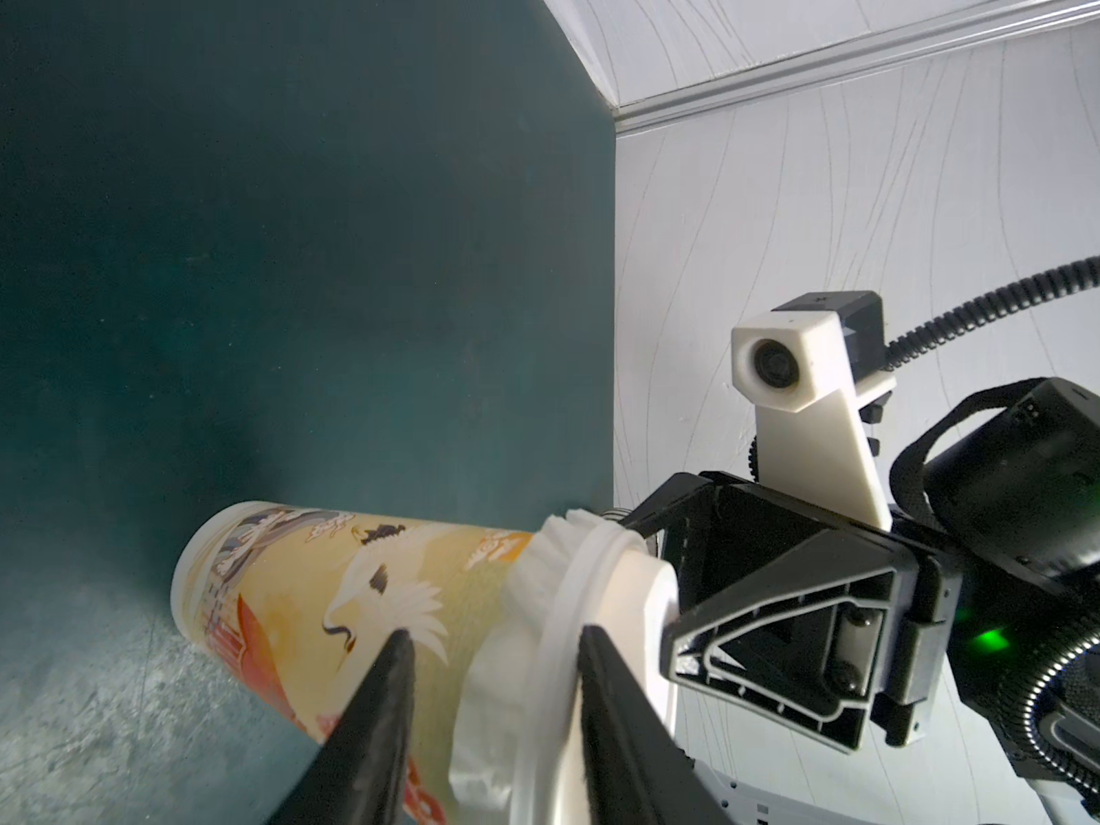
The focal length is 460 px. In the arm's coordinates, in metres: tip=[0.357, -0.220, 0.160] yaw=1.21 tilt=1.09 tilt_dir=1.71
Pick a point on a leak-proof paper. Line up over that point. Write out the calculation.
Leak-proof paper: pixel (489, 685)
Going straight down, the gripper lands at: (496, 664)
Offset right in the image: about 0.000 m
Offset up in the image: about -0.004 m
Image right, in the arm's axes = (cos(yaw), sin(yaw)) = (cos(1.21), sin(1.21)) = (0.353, 0.936)
Image up, in the arm's axes = (-sin(yaw), cos(yaw)) = (-0.936, 0.353)
Move = offset right * image right + offset up * image up = 0.000 * (0.353, 0.936) + (-0.004) * (-0.936, 0.353) = (0.004, -0.001) m
Target = tip + move = (0.357, -0.220) + (0.004, -0.001) = (0.361, -0.221) m
Length of the move = sqrt(0.004^2 + (-0.001)^2) = 0.004 m
Already lined up (within 0.02 m)? 0.004 < 0.02, so yes
